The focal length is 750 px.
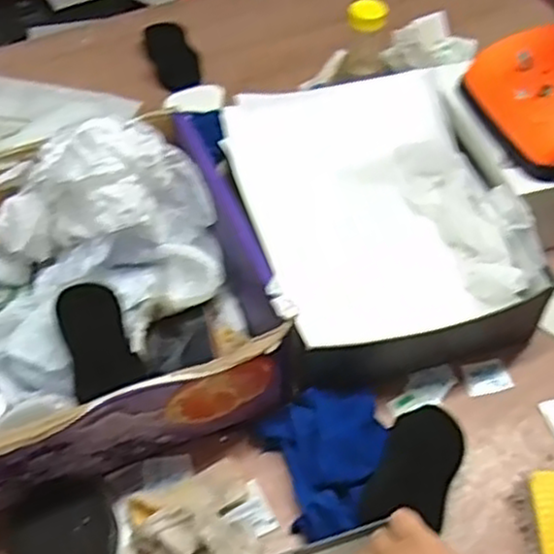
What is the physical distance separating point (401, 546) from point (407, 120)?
1.558ft

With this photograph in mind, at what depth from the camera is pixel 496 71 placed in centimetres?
80.9

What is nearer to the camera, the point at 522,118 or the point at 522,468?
the point at 522,468

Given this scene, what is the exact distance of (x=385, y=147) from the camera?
2.727 feet

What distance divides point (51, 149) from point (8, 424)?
0.272 meters

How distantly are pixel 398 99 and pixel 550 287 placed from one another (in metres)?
0.271

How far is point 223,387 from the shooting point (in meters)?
0.646

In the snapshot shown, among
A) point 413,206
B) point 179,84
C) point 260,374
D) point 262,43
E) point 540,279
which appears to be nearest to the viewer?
point 260,374

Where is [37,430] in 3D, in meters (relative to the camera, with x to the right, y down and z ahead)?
(-0.186, 0.119, 0.574)

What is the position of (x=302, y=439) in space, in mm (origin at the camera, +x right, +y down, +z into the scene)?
(23, 146, 670)

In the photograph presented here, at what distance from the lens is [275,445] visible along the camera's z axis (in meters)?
0.694

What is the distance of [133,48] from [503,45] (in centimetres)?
55.0

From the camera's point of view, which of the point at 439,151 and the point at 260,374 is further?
the point at 439,151

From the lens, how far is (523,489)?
66.9 cm

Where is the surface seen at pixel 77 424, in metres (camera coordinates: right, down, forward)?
(-0.160, 0.118, 0.592)

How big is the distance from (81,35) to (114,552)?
0.806 meters

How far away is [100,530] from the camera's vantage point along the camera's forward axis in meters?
0.637

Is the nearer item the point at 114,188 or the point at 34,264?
the point at 114,188

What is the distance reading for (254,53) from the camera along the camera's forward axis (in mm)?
1143

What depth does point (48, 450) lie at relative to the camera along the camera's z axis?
604mm

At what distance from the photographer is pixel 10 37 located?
228.4 cm

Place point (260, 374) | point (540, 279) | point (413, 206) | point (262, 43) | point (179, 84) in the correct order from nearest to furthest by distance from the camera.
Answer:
point (260, 374), point (540, 279), point (413, 206), point (179, 84), point (262, 43)

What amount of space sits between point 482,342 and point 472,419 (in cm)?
9.0
